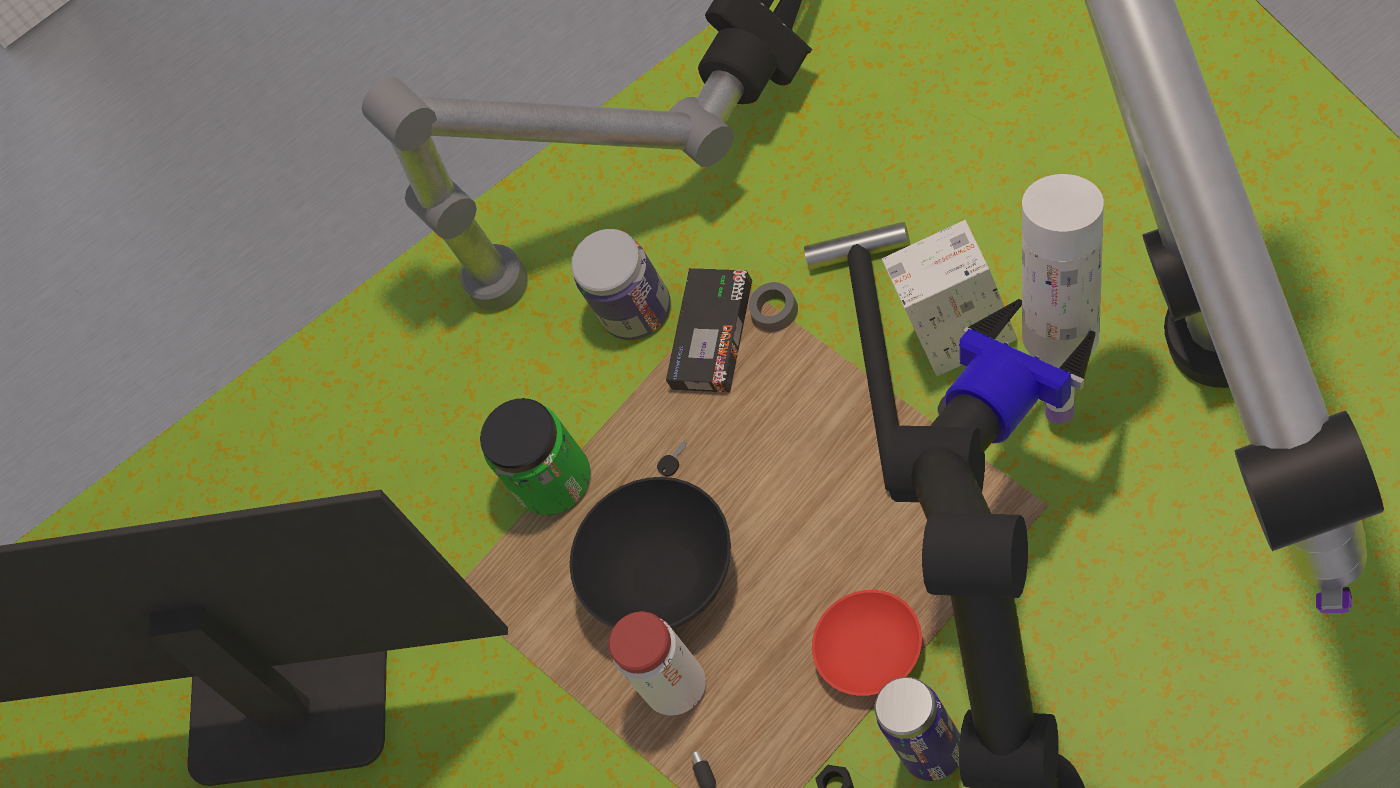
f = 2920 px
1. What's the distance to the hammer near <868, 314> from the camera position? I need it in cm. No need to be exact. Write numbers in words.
three hundred six centimetres
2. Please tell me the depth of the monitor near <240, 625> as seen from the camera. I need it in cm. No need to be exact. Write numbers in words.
two hundred eighty-nine centimetres
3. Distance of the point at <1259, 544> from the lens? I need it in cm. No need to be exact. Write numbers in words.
two hundred eighty-six centimetres
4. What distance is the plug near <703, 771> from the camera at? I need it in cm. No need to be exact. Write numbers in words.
two hundred ninety centimetres
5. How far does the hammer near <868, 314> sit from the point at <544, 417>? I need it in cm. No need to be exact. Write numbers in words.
thirty-six centimetres
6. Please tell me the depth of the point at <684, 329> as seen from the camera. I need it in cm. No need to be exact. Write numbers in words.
three hundred twelve centimetres
